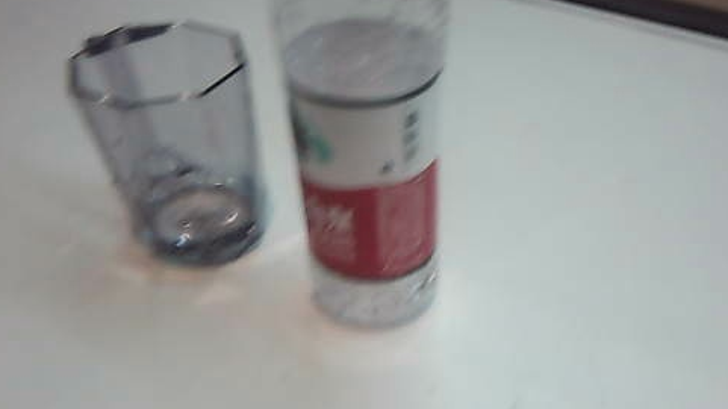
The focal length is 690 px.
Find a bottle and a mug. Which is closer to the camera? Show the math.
Bottle: pixel (367, 168), depth ≈ 25.7 cm
Mug: pixel (182, 147), depth ≈ 30.6 cm
Comparison: 25.7 < 30.6
Answer: bottle
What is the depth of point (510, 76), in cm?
49.2
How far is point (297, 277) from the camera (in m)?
0.353
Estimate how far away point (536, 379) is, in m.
0.304
